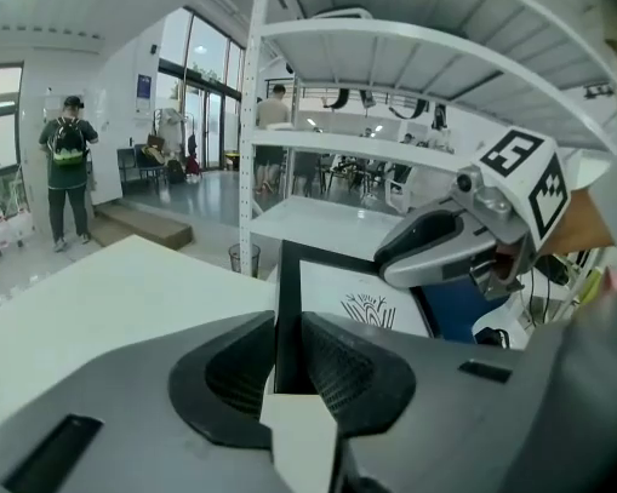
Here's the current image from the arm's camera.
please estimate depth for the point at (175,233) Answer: Roughly 151 cm.
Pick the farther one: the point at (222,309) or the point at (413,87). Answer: The point at (413,87) sits farther back.
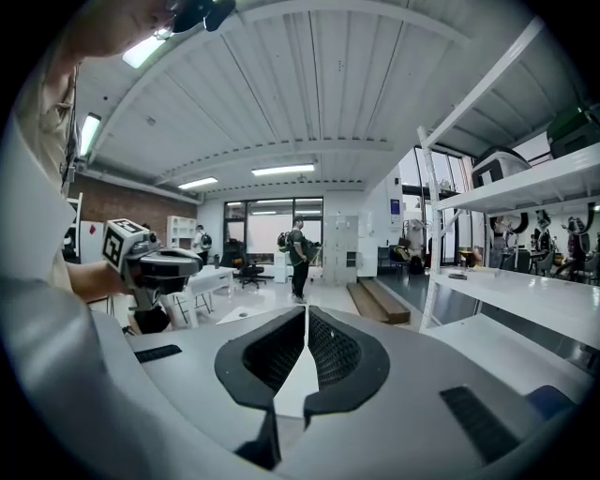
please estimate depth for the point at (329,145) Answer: Roughly 209 cm.
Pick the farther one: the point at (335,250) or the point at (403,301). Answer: The point at (335,250) sits farther back.
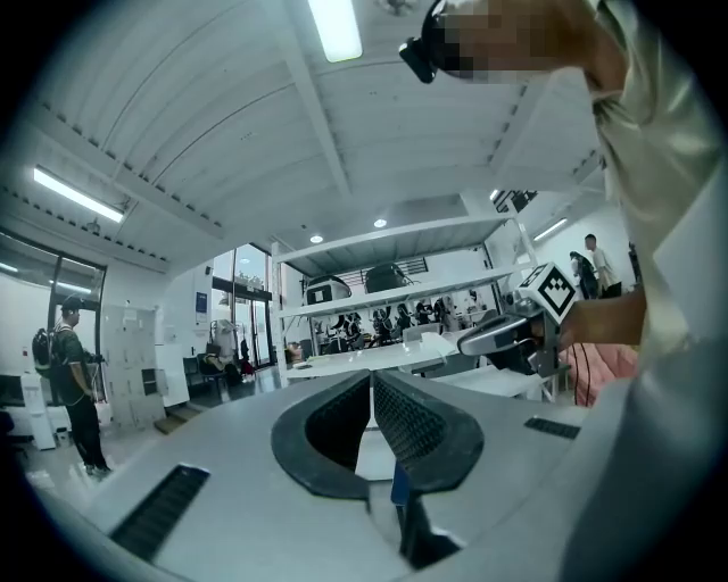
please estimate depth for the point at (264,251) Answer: Roughly 622 cm.
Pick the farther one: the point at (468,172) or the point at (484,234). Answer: The point at (468,172) sits farther back.
